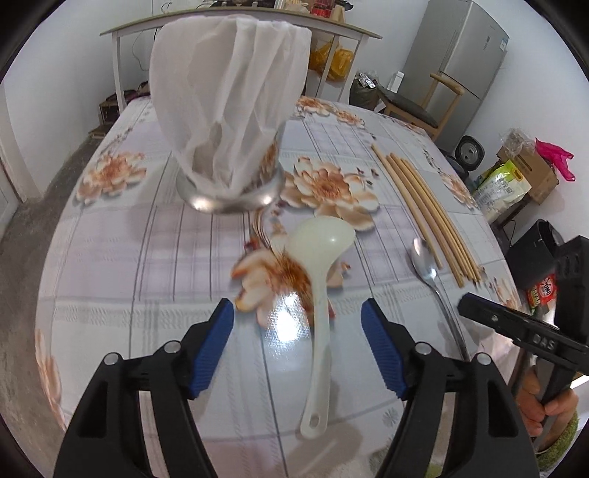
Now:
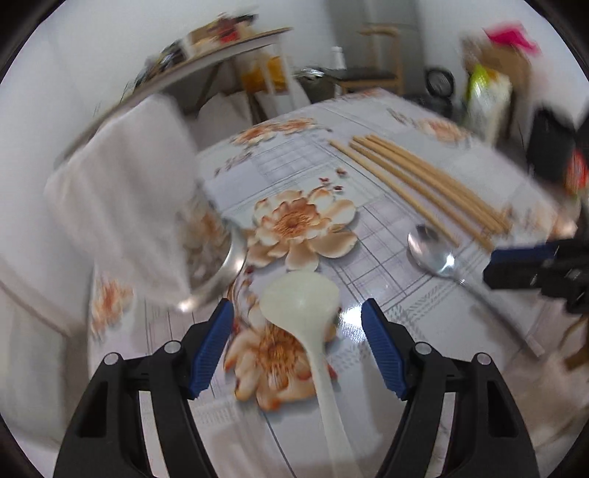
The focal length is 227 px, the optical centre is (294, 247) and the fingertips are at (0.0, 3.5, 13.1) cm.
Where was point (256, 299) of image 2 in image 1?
[281, 228]
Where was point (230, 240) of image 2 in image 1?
[274, 173]
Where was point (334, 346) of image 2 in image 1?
[337, 293]
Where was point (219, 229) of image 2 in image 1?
[274, 159]
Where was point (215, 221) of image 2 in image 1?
[275, 151]
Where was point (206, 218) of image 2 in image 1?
[273, 146]
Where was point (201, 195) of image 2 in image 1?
[281, 125]
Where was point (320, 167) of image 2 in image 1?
[359, 160]
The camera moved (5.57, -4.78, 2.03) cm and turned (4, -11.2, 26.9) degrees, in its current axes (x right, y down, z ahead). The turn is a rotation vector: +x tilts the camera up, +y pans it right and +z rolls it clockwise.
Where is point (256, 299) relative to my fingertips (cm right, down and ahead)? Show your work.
In image 1: (281, 228)
Lens distortion: small
With the camera's turn undone = (281, 228) rotated by (-4, 11.2, -26.9) degrees = (320, 241)
Parallax in x = 320 - 256 = 64 px
Pixels from centre = 320 - 294 = 26 px
Depth = (focal length · move right - pixels from centre · move ahead) / parallax = (227 · 5.57 - 26 · 2.03) / 64 = (1264.39 - 52.78) / 64 = 1211.61 / 64 = 18.9 cm
Right of the camera ≈ -3.3 cm
Down from the camera ≈ 4.4 cm
Offset = (right, down, depth) - fingertips = (-3.3, 4.4, 18.9) - (0.0, 3.5, 13.1) = (-3.3, 0.9, 5.8) cm
Is that point where the fingertips would close? no
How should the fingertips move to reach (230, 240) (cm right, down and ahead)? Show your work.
In image 1: (274, 173)
Lens distortion: small
With the camera's turn undone = (274, 173) rotated by (-4, 11.2, -26.9) degrees = (290, 197)
Parallax in x = 290 - 230 = 60 px
Pixels from centre = 290 - 294 = -4 px
Depth = (focal length · move right - pixels from centre · move ahead) / parallax = (227 · 5.57 - (-4) · 2.03) / 60 = (1264.39 - (-8.12)) / 60 = 1272.51 / 60 = 21.2 cm
Right of the camera ≈ -6.2 cm
Down from the camera ≈ -0.7 cm
Offset = (right, down, depth) - fingertips = (-6.2, -0.7, 21.2) - (0.0, 3.5, 13.1) = (-6.2, -4.2, 8.1) cm
Is that point where the fingertips would close? no
